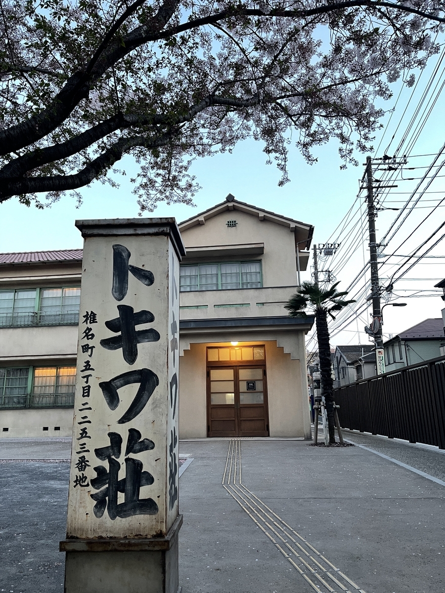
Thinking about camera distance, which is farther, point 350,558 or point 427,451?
point 427,451

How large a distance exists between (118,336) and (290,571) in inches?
95.6

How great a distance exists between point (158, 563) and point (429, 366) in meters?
9.17

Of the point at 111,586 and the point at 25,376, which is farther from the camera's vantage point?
the point at 25,376

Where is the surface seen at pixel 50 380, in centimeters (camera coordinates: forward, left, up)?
(1936, 745, -363)

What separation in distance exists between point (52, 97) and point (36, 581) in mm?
4957

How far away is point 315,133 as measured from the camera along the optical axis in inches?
308

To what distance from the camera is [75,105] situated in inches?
212

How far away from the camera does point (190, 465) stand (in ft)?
30.7

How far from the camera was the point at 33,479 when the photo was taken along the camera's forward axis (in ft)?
27.4

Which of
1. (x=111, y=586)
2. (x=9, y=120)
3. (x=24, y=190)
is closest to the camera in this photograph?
(x=111, y=586)

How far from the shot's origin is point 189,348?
15406 millimetres

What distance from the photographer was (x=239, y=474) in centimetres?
828

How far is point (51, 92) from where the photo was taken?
5.34 metres

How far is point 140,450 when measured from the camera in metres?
3.08

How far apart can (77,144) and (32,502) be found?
4992 mm

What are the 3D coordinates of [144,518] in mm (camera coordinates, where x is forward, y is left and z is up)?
(2988, 521, -1488)

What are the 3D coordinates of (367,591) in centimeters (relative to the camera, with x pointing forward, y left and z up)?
(329, -107, -217)

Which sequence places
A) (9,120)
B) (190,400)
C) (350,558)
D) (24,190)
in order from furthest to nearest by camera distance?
(190,400) > (9,120) > (24,190) > (350,558)

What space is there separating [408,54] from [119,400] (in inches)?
266

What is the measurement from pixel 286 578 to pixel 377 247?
61.8ft

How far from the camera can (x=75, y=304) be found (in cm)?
1970

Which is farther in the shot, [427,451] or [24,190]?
[427,451]
